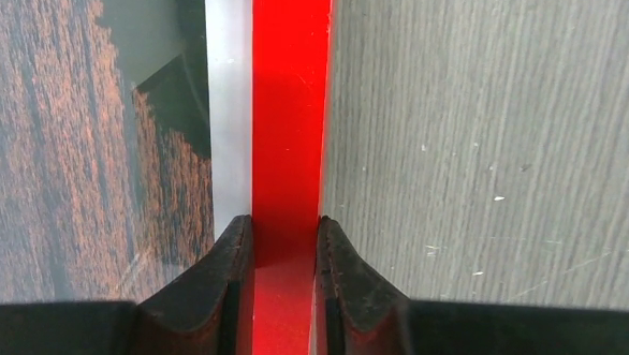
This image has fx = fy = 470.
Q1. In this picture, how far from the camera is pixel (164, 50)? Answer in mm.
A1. 166 millimeters.

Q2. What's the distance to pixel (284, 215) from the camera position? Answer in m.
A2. 0.133 meters.

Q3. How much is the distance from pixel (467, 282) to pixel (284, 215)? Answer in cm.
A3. 10.4 centimeters.

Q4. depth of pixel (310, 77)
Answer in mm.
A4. 119 millimeters.

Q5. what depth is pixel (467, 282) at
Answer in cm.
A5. 19.9 centimeters.

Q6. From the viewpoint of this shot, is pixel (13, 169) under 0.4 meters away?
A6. Yes.

